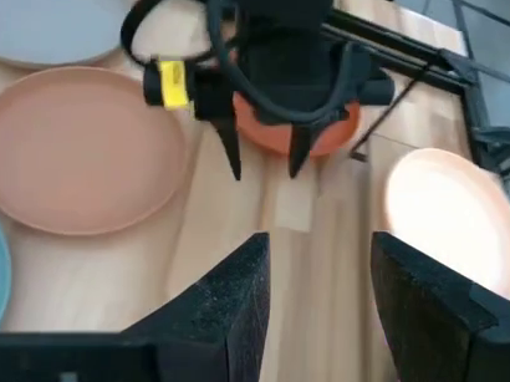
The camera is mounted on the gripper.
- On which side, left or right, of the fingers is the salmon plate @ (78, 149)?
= left
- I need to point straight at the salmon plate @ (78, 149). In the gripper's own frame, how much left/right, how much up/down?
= left by 0.216 m and down by 0.057 m
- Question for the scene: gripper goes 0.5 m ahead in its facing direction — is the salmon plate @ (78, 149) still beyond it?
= no
